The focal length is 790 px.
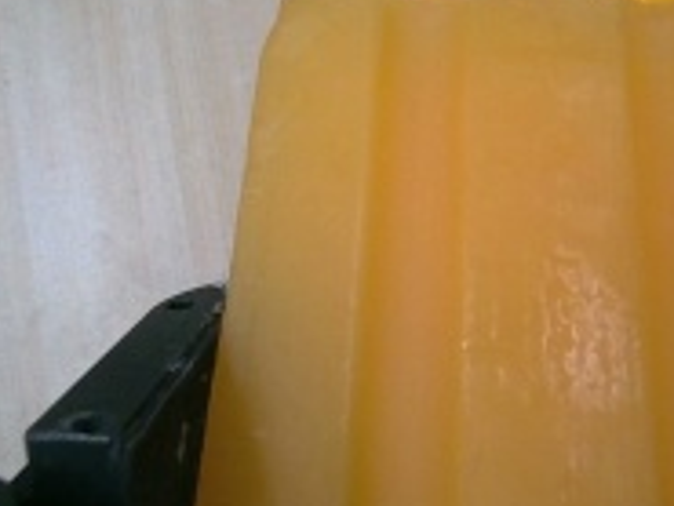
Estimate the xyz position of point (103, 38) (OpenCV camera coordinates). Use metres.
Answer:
(-0.064, -0.061, 0.236)

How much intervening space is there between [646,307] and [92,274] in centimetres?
17.1

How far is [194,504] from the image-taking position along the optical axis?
76 millimetres

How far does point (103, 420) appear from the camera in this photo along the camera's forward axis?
6.7 centimetres

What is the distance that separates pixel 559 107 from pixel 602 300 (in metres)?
0.02

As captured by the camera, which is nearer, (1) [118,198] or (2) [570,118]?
(2) [570,118]

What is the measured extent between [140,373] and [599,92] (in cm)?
5.4

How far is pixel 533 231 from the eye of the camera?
0.08 metres

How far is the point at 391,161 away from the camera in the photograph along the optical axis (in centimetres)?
8.3

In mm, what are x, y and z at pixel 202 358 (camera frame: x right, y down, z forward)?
(-13, 10, 80)

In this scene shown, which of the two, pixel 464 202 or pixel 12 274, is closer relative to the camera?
pixel 464 202

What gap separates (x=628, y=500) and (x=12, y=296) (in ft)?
0.61

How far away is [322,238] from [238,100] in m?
0.15

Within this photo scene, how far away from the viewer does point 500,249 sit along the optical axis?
7.8 centimetres

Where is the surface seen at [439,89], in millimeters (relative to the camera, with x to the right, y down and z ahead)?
(11, -18, 85)

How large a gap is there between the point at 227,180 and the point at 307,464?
0.15m

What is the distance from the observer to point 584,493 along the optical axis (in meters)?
0.07

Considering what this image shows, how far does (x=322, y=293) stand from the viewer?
0.261ft

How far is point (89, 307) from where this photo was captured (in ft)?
0.71

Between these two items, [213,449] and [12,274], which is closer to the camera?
[213,449]

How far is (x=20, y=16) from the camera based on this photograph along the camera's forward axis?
0.787ft
